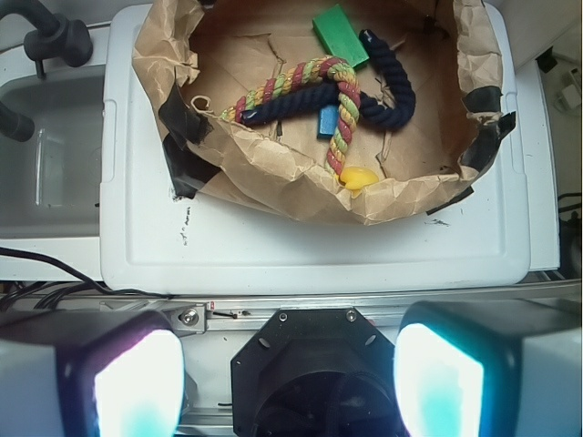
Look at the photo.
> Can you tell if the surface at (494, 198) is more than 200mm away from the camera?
yes
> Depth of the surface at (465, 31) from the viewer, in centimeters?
19.6cm
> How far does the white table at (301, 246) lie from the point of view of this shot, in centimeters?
27.5cm
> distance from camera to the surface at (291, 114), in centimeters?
27.8cm
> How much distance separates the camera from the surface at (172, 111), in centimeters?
16.3cm
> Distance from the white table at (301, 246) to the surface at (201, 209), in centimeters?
9.7cm
